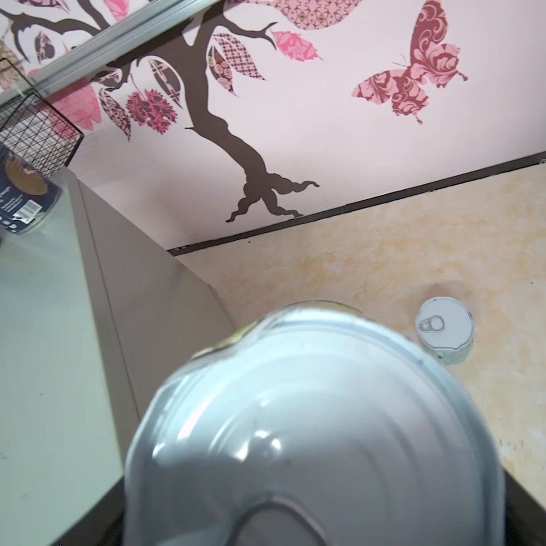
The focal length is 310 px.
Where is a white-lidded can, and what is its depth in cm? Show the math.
Location: (446, 325)
Edges: (417, 330), (473, 330)
Apparent span = 473 - 417 = 56 px
Actual span ≈ 7.1 cm
Depth = focal length * actual span / apparent span = 310 * 7.1 / 56 = 39.3 cm
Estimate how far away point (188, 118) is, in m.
0.57
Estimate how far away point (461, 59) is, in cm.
48.8
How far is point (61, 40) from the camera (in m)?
0.47
